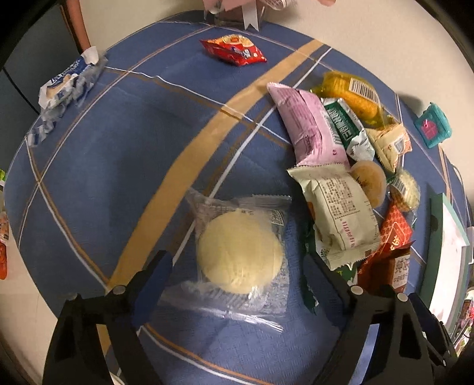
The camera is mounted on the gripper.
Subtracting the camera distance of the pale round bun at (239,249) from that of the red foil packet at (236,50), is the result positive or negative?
Positive.
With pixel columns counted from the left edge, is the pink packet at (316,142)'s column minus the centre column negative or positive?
Positive.
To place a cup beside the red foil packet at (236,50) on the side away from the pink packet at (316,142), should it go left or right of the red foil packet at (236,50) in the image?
Left.
